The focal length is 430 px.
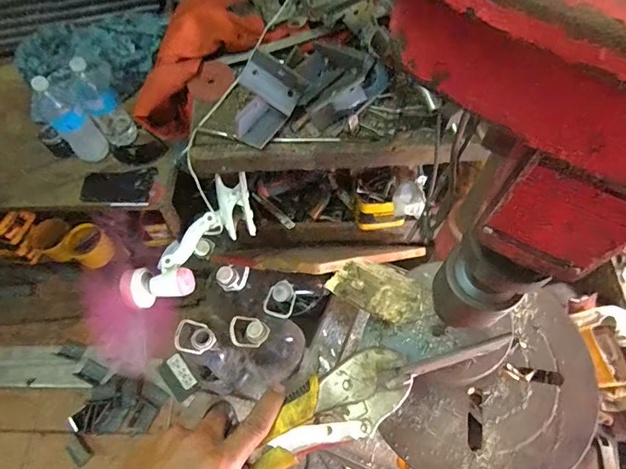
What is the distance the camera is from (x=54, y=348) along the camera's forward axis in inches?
50.56

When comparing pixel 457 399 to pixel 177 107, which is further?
pixel 177 107

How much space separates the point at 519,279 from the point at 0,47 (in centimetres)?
142.5

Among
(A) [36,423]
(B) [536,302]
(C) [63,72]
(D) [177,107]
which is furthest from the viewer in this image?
(A) [36,423]

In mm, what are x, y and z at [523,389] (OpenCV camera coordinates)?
(224, 165, 458)

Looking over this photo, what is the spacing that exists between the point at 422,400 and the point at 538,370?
0.420 ft

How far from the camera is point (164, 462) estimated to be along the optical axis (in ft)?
1.036

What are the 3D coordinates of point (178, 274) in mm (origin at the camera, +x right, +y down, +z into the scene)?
(-246, 74, 785)

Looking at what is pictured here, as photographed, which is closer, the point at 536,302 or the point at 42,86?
the point at 536,302

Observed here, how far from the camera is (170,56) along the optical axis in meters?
0.778

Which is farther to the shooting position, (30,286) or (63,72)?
(30,286)

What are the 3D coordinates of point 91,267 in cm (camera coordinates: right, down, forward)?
(-67.3, 10.2, 130.9)

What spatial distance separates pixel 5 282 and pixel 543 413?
1.471 m

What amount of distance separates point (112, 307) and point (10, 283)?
1.128 ft

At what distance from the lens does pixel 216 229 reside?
2.718 ft

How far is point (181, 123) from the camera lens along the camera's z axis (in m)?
0.863

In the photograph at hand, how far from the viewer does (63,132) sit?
1.032 meters

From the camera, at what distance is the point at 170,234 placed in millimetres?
1148

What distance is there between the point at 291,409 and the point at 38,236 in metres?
1.209

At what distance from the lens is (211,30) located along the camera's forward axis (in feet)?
2.543

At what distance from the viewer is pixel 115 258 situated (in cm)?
130.5

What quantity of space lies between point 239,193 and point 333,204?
1.034 feet

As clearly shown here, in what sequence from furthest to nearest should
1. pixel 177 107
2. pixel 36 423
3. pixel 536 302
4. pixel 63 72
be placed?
1. pixel 36 423
2. pixel 63 72
3. pixel 177 107
4. pixel 536 302
